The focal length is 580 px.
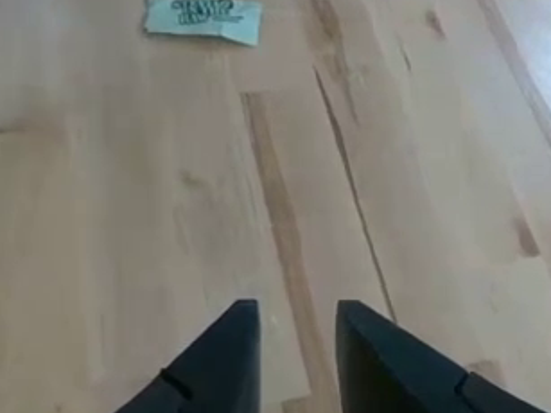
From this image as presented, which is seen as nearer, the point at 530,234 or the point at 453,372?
the point at 453,372

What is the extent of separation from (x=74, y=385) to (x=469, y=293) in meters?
0.178

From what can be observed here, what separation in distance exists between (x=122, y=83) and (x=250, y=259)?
0.367ft

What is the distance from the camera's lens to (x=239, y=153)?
286mm

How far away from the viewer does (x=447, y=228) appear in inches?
11.31

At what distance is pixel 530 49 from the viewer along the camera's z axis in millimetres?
359

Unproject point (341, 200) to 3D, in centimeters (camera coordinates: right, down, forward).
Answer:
(3.2, -0.3, 28.4)

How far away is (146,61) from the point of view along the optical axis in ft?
0.990

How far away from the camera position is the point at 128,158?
0.895 feet

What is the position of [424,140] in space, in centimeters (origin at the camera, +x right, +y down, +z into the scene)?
(7.8, -3.4, 31.1)

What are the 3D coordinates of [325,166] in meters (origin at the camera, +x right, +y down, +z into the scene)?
(0.025, -0.020, 0.291)

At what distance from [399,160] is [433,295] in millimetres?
73

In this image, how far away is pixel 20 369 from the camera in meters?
0.220

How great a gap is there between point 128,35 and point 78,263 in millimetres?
130

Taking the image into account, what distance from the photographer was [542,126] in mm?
331

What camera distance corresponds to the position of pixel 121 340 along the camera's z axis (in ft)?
0.765

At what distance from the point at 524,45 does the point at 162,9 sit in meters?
0.216

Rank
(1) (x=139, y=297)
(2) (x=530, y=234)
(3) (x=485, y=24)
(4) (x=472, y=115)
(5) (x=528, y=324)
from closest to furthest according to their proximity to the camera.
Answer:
1. (1) (x=139, y=297)
2. (5) (x=528, y=324)
3. (2) (x=530, y=234)
4. (4) (x=472, y=115)
5. (3) (x=485, y=24)

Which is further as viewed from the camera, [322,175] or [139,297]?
[322,175]

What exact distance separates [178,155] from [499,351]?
173 millimetres

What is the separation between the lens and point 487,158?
0.313m

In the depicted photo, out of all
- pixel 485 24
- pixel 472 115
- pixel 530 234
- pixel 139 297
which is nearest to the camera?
pixel 139 297

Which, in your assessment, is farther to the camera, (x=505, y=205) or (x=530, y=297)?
(x=505, y=205)
